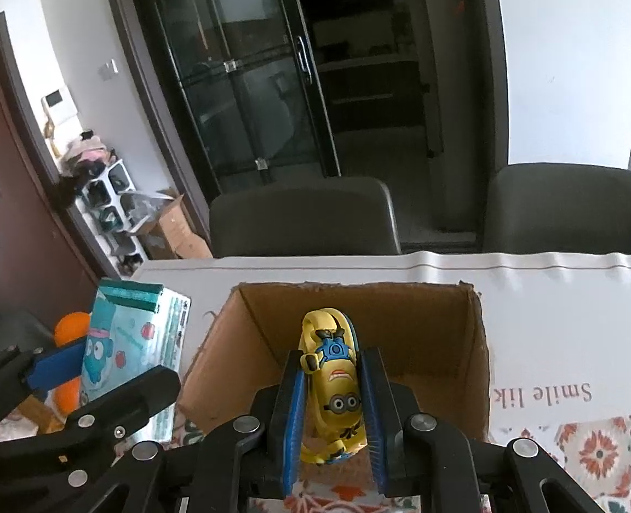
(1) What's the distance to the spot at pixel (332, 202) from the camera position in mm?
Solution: 572
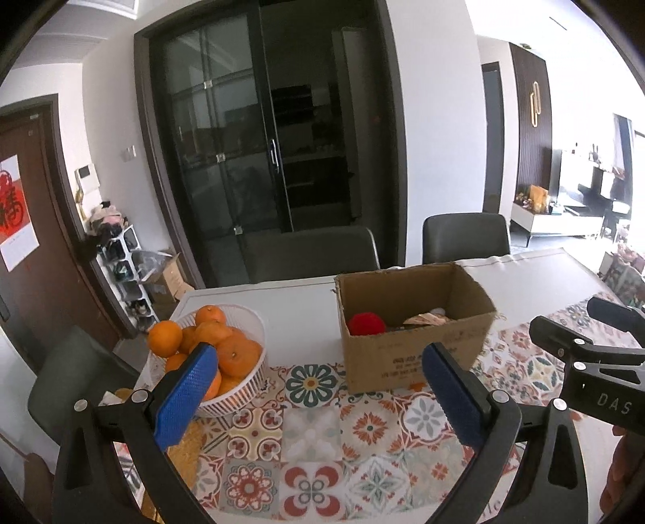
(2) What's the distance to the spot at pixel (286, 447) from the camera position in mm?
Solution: 316
